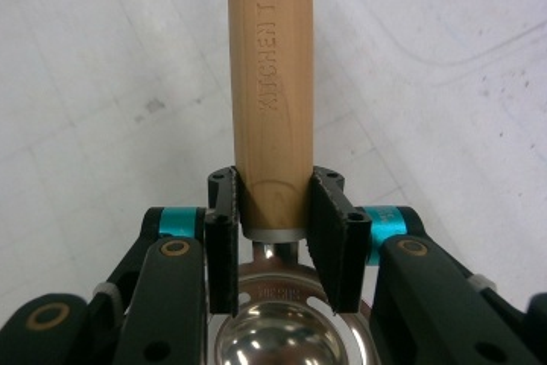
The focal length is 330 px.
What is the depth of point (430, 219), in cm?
13.7
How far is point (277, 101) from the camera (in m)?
0.09
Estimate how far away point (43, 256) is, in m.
0.15
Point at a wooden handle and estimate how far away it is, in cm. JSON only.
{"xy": [271, 23], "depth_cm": 8.4}
